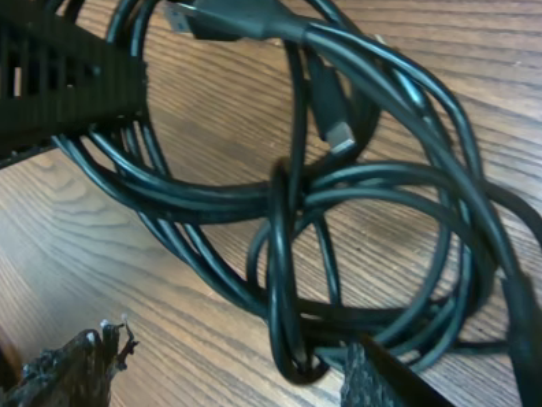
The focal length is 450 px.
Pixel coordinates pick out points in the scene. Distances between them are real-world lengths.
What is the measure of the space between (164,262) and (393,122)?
0.598 ft

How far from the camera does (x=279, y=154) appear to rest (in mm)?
272

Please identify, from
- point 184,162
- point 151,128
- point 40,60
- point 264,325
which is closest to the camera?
point 40,60

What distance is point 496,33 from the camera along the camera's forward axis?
0.213m

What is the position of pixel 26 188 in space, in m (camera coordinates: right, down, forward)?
(-0.253, -0.015, 0.439)

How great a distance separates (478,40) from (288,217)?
157 mm

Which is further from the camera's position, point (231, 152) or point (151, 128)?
point (231, 152)

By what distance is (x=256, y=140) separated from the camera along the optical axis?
28.3 cm

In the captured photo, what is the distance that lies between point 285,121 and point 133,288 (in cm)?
17.2

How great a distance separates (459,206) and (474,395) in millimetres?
123

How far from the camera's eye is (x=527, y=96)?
20.4 centimetres

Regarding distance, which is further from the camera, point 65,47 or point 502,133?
point 502,133

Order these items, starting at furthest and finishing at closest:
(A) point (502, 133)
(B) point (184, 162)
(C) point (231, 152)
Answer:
(B) point (184, 162)
(C) point (231, 152)
(A) point (502, 133)

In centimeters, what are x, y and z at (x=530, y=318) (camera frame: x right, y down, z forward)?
(5.6, 2.5, 10.2)

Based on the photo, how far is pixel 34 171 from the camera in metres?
0.434

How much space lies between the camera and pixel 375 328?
136 mm

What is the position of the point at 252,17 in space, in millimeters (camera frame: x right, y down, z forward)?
(-6, -58, 136)

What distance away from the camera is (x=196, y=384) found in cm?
29.1

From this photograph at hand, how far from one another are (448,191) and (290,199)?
0.136 feet

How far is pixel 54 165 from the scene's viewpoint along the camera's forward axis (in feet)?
1.356

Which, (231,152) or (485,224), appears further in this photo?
(231,152)

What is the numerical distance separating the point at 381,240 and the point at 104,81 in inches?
6.34

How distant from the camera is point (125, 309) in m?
0.335
